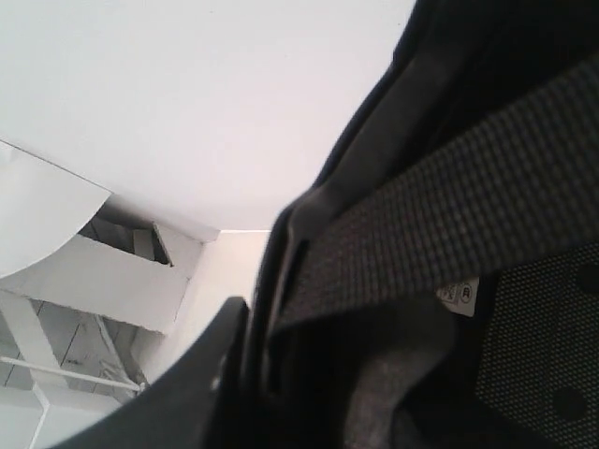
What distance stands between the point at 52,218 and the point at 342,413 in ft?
6.46

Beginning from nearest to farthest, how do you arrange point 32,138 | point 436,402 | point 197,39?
point 436,402
point 197,39
point 32,138

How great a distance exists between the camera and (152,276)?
2.27 metres

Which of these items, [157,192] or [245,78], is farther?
[157,192]

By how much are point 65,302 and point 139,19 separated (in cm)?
171.5

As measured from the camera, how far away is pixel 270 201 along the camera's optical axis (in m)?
1.41

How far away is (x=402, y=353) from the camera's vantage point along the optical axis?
77 millimetres

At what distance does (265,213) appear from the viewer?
155.5 centimetres

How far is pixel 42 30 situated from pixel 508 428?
3.289 ft

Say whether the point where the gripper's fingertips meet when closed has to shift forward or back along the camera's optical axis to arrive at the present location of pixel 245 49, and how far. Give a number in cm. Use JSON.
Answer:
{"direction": "forward", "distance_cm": 59.2}

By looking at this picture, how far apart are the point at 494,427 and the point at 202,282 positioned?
2179 millimetres

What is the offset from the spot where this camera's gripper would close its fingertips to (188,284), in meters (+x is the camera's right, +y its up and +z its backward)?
(-0.548, -0.368, -2.200)

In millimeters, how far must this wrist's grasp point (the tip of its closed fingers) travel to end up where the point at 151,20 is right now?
715

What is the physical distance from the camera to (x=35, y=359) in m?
1.97

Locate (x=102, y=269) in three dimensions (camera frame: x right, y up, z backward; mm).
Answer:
(-910, -301, -2163)

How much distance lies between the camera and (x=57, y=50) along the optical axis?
915mm

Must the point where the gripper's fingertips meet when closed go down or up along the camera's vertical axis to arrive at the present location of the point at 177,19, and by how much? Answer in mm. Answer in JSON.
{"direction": "up", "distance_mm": 310}

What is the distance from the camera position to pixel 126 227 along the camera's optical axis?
2525 mm

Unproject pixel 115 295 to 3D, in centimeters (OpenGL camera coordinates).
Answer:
(-85.3, -42.1, -217.4)

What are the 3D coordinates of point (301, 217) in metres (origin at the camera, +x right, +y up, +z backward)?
(0.001, -0.002, -0.087)

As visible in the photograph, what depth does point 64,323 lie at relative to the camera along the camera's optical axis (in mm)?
2494

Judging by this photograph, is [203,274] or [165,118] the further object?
[203,274]

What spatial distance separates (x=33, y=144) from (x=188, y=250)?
925mm

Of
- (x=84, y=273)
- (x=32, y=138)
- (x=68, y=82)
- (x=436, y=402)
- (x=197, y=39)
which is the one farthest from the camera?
(x=84, y=273)

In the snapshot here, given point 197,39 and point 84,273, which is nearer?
point 197,39

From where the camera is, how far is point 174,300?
2.30 m

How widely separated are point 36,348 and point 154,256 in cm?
67.5
